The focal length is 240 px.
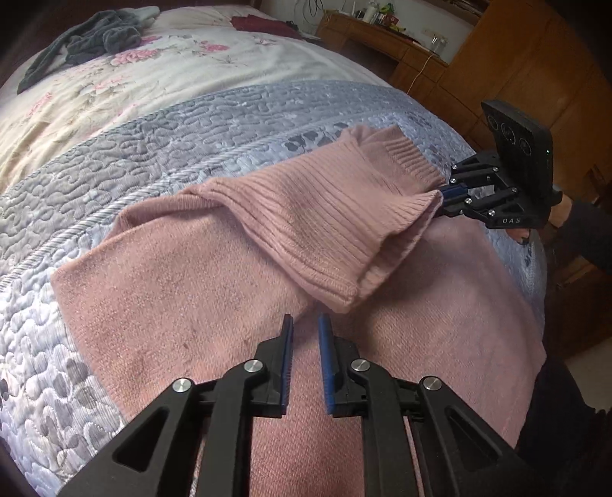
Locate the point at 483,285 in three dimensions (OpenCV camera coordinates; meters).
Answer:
(0.227, 0.032, 0.235)

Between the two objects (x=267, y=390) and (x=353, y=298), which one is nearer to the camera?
(x=267, y=390)

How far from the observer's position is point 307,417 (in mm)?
132

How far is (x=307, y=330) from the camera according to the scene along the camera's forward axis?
16.6 cm

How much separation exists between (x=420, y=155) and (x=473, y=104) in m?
1.404

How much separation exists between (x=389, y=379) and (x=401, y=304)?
0.449 feet

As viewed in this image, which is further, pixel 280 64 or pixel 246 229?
pixel 280 64

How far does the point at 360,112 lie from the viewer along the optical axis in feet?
1.237

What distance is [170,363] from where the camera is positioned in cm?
11.6

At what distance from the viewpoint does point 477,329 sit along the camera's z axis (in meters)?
0.202

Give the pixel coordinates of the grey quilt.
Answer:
(114,152)

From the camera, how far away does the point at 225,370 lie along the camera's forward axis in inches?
5.08

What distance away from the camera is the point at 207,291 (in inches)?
5.97

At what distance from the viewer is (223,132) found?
26.8 cm

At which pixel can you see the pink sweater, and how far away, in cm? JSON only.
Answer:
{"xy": [199, 290], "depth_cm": 15.0}

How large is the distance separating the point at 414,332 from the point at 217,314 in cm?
16.1

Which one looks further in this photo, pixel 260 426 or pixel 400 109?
pixel 400 109

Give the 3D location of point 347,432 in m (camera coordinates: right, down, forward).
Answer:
(0.029, 0.122, 0.131)

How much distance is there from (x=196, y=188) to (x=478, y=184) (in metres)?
0.297
